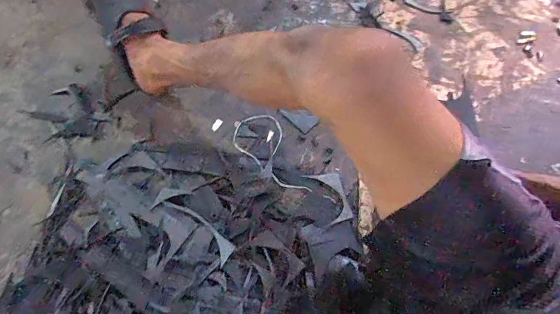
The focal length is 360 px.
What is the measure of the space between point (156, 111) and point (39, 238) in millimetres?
300

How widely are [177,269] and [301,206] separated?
0.23 meters

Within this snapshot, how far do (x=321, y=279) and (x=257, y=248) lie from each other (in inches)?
4.53

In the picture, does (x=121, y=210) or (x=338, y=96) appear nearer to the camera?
(x=338, y=96)

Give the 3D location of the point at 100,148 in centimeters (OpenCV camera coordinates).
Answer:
(-33.4, -1.7, 66.6)

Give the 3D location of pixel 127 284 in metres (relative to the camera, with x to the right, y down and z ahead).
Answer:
(-0.249, 0.208, 0.588)

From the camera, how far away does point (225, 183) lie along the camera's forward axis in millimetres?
638

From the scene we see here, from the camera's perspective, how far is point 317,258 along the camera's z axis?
1.952ft

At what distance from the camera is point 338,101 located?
37.9cm

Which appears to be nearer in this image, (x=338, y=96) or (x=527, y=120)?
(x=338, y=96)

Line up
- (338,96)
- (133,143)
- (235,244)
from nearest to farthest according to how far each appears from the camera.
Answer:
(338,96) → (235,244) → (133,143)

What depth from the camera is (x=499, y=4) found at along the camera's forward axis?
711 millimetres

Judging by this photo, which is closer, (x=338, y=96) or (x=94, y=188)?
(x=338, y=96)

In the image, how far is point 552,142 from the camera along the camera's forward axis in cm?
63.2

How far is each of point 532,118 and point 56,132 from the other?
86.9cm

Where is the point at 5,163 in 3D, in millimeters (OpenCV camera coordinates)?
(-516, 12, 669)

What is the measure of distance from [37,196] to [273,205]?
429 millimetres

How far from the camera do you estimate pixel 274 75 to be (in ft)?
1.36

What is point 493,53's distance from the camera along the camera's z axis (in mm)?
685

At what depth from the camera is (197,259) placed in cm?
59.2

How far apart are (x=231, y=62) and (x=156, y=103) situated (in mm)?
290

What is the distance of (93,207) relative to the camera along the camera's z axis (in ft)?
2.08

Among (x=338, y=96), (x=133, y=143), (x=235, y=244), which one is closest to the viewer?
(x=338, y=96)
